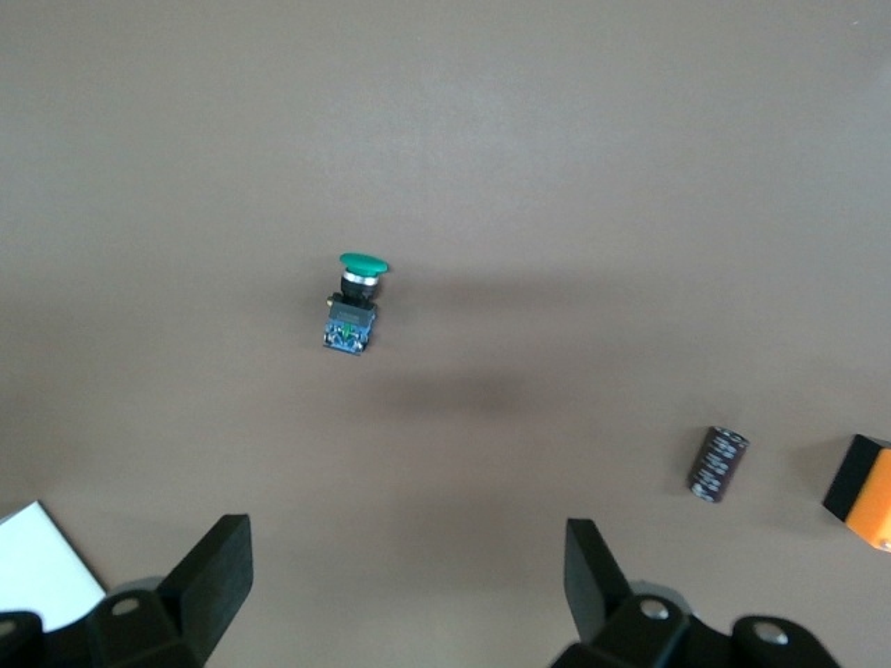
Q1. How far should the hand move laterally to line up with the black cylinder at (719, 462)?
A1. Right by 24.8 centimetres.

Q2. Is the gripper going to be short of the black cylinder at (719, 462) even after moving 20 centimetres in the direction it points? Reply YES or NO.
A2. YES.

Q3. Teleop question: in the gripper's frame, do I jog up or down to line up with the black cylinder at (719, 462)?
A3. Down.

